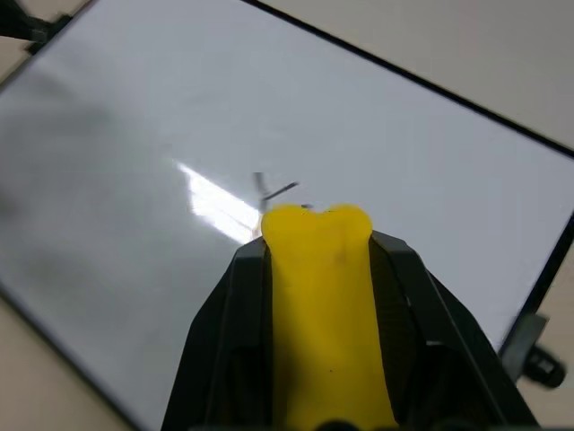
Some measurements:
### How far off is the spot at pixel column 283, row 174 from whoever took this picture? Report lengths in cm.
18.7 cm

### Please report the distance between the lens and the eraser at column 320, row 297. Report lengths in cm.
8.9 cm

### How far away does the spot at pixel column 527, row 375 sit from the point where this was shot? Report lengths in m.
0.148 m

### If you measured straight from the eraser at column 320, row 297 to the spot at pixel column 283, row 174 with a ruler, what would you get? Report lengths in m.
0.107 m

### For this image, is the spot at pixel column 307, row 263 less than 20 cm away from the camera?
yes

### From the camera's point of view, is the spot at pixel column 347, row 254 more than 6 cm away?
yes

